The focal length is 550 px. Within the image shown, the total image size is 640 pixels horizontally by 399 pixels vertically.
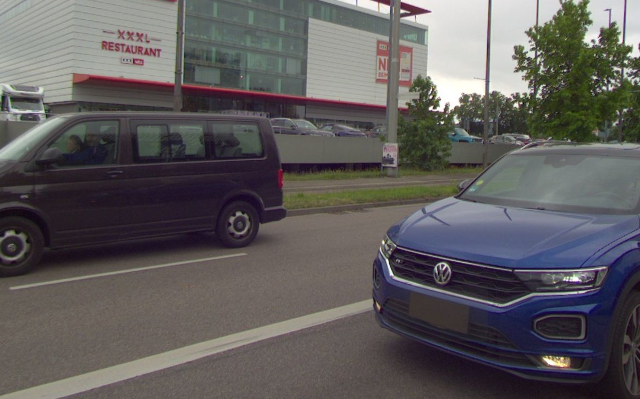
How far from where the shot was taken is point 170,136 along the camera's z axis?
7.91 metres

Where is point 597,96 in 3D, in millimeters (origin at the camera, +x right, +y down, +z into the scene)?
(16491, -5929, 32502)

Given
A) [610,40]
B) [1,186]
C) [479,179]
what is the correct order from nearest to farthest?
[479,179] → [1,186] → [610,40]

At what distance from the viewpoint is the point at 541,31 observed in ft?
111

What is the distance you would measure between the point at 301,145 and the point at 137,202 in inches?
713

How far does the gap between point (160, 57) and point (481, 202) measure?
77.1 m

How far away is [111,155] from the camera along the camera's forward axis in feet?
23.0

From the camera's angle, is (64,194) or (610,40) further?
(610,40)

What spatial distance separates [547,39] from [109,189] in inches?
1271

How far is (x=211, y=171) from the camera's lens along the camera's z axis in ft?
25.2

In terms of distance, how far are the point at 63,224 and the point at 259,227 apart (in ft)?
9.34

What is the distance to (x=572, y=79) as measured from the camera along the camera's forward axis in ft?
106

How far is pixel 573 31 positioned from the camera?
109 feet

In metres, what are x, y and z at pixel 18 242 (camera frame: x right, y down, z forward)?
(-3.48, 0.47, 6.29)

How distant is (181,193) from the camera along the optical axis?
24.4ft

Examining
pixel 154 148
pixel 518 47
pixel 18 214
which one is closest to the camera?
pixel 18 214

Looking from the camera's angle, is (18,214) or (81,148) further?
(81,148)

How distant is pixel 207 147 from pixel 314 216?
4099 mm

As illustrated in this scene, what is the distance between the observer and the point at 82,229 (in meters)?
6.75

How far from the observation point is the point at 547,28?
33.5 m

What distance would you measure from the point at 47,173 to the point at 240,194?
2799 millimetres

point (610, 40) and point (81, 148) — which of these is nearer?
point (81, 148)

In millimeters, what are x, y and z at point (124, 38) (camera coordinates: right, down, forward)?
(-26321, -20769, 71119)
